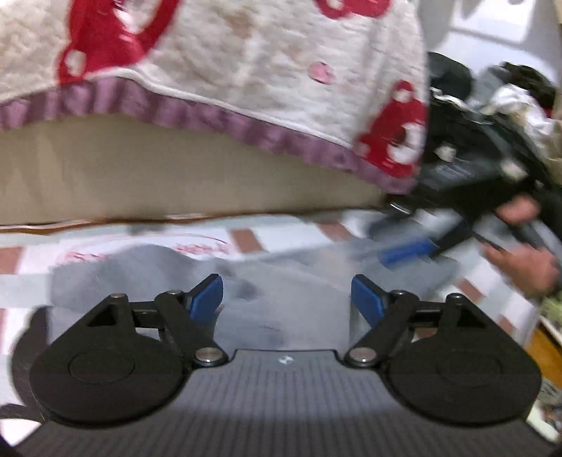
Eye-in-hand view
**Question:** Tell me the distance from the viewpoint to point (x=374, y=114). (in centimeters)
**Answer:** I'd estimate 44.0 centimeters.

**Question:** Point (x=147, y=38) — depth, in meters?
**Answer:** About 0.247 meters.

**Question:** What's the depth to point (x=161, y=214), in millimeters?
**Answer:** About 418 millimeters.

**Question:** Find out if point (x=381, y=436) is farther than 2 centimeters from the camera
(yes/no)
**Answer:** yes

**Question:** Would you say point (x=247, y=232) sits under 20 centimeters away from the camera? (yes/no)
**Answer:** no

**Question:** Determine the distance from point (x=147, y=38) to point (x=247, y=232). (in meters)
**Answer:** Approximately 0.345 meters.

